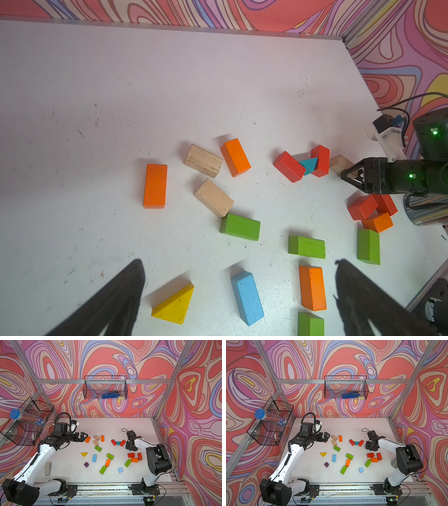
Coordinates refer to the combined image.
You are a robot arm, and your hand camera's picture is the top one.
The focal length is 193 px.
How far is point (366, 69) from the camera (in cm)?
70.9
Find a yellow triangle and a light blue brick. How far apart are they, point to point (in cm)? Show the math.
Yellow triangle: at (174, 304), depth ~ 25.0 cm
Light blue brick: at (247, 297), depth ~ 28.4 cm
Gap in the image plane ~ 9.7 cm
Depth gap = 28.4 - 25.0 = 3.4 cm
Distance = sqrt(gap in the image plane**2 + depth gap**2) = sqrt(9.7**2 + 3.4**2) = 10.3 cm
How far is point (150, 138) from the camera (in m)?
0.335
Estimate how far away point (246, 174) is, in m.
0.378
